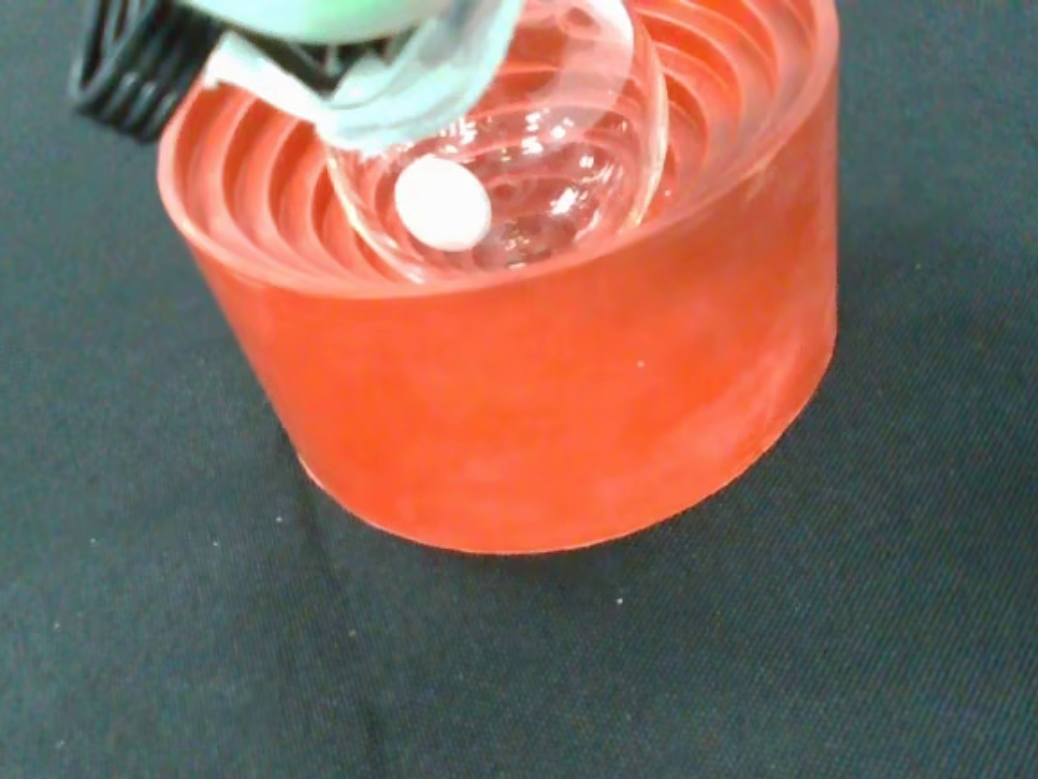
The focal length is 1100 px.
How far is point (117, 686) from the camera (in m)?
0.159
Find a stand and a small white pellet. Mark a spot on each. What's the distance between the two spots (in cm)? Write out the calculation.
Stand: pixel (527, 396), depth ≈ 13.6 cm
Small white pellet: pixel (441, 200), depth ≈ 14.3 cm
Gap across the image ≈ 2.8 cm
Depth gap = 14.3 − 13.6 = 0.7 cm
Straight-line distance = √(gap across the image² + depth gap²) = √(2.8² + 0.7²) = 2.9 cm
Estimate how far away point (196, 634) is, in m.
0.162
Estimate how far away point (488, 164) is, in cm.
14.7
